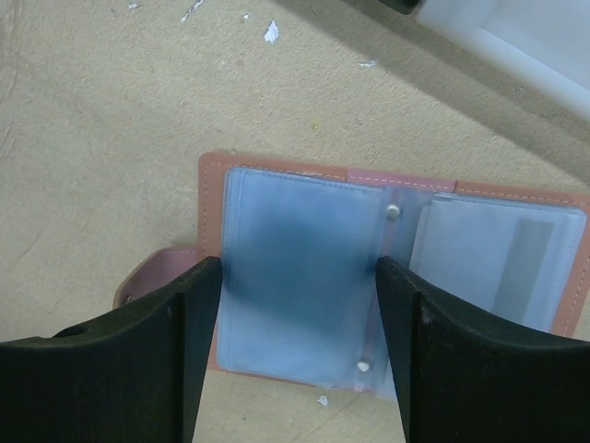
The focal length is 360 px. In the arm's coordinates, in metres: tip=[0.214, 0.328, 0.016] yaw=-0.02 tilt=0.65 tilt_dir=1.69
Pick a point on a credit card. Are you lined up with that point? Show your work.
Credit card: at (289, 231)
Spot straight below the gripper: (299, 261)
Gap right in the picture ~ -0.004 m
Gap up in the picture ~ 0.013 m
Picture right, in the arm's axes = (cos(yaw), sin(yaw)) = (cos(-0.02), sin(-0.02)) = (1.000, -0.020)
Picture up, in the arm's axes = (-sin(yaw), cos(yaw)) = (0.020, 1.000)
Move = gap right * picture right + gap up * picture up = -0.004 * (1.000, -0.020) + 0.013 * (0.020, 1.000) = (-0.004, 0.013) m
Goal = tip + move = (0.214, 0.328) + (-0.004, 0.013) = (0.210, 0.341) m
Length of the move = sqrt((-0.004)**2 + 0.013**2) = 0.014 m
Lined up (within 0.02 m)? 0.014 < 0.02, so yes
